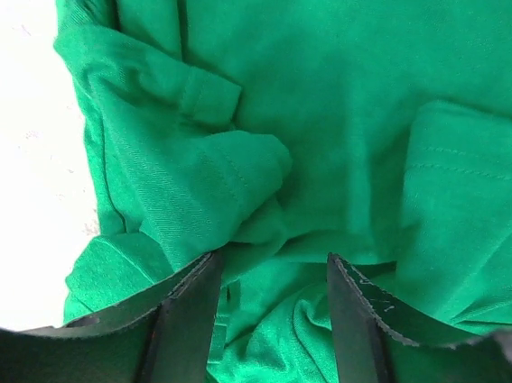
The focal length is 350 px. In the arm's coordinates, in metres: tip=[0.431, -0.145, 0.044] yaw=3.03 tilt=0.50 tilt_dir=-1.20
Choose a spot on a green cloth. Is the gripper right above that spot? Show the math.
Green cloth: pixel (283, 132)
Where the gripper would land: (280, 247)
Gap right in the picture ≈ -0.003 m
Gap up in the picture ≈ 0.047 m
Picture right, in the arm's axes = (cos(yaw), sin(yaw)) = (cos(3.03), sin(3.03)) = (-0.994, 0.111)
Picture up, in the arm's axes = (-sin(yaw), cos(yaw)) = (-0.111, -0.994)
Move = gap right × picture right + gap up × picture up = -0.003 × (-0.994, 0.111) + 0.047 × (-0.111, -0.994) = (-0.002, -0.047) m
New position = tip + move = (0.431, -0.145) + (-0.002, -0.047) = (0.429, -0.192) m
Distance to move = √((-0.002)² + (-0.047)²) = 0.047 m
Lined up (within 0.02 m)? 0.047 ≥ 0.02, so no
